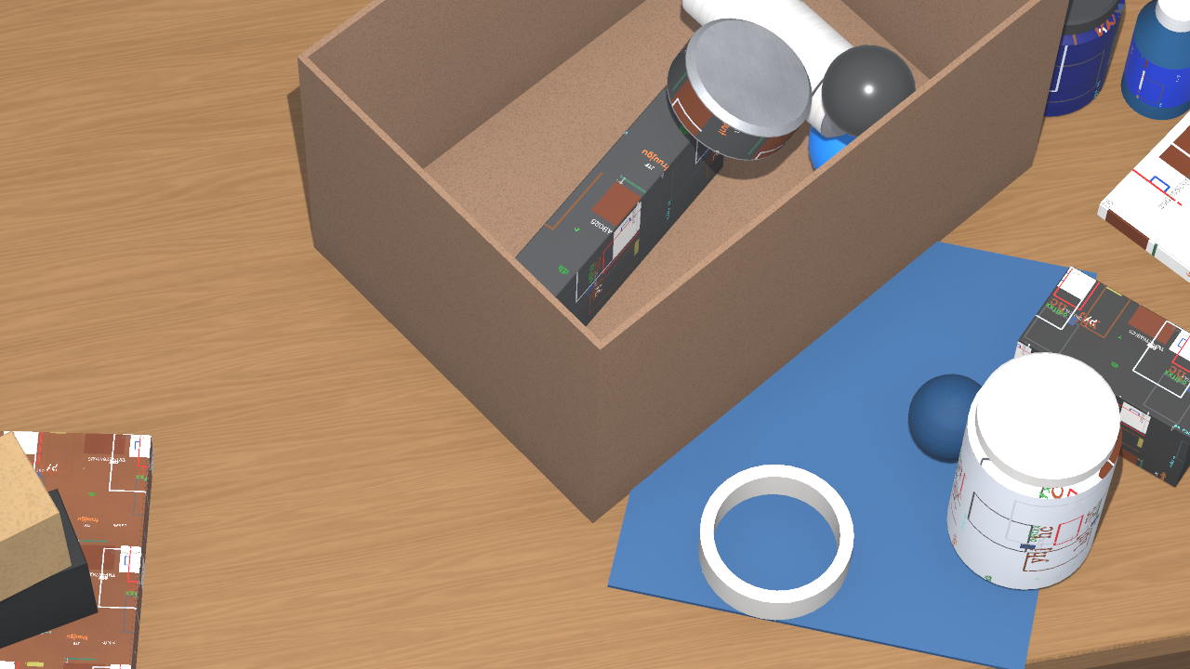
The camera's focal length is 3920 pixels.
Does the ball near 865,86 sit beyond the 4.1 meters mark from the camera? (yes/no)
No.
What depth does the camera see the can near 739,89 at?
Approximately 2.35 meters.
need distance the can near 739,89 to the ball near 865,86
Approximately 0.08 meters.
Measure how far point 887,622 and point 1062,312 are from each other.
Approximately 0.22 meters.
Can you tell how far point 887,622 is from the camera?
Approximately 2.34 meters.
